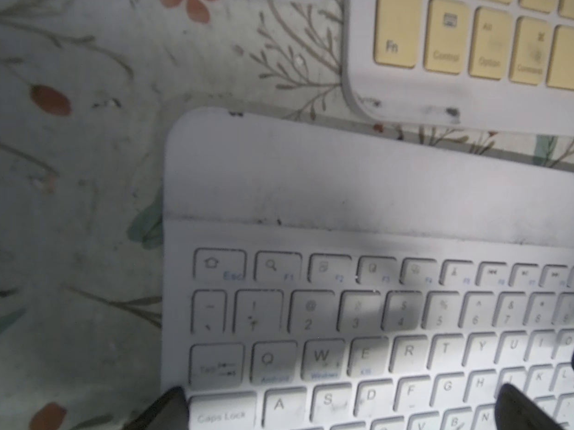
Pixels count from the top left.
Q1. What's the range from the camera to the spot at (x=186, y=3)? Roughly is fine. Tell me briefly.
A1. Maybe 0.08 m.

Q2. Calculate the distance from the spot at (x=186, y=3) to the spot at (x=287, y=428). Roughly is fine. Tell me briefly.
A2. Around 0.12 m.

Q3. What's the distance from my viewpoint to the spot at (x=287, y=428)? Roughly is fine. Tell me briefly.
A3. Somewhere near 0.11 m.

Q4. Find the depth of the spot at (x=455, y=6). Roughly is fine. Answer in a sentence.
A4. It's 0.09 m away.

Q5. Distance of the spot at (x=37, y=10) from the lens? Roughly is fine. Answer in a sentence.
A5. Its depth is about 0.08 m.

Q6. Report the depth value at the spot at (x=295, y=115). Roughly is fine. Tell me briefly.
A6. Depth: 0.09 m.

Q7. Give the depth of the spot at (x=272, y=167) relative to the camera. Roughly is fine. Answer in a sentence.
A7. The spot at (x=272, y=167) sits about 0.09 m away.

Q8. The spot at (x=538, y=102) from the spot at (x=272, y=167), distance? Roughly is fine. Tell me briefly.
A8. Approximately 0.10 m.

